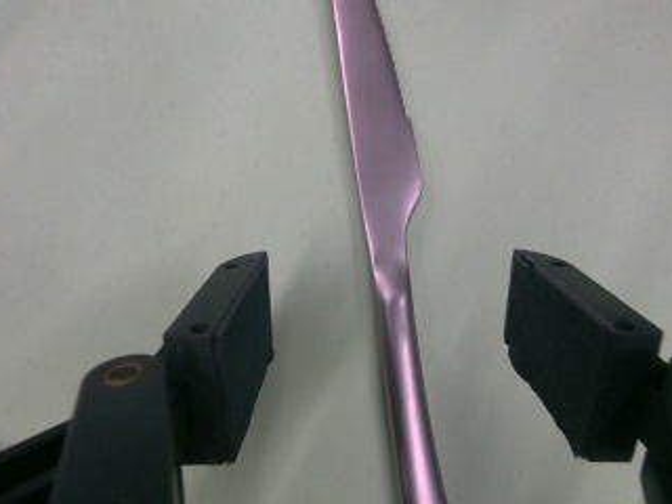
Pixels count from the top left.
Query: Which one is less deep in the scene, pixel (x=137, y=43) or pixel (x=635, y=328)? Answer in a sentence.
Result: Checking pixel (x=137, y=43) against pixel (x=635, y=328), the one with less depth is pixel (x=635, y=328).
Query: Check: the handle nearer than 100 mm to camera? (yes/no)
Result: No
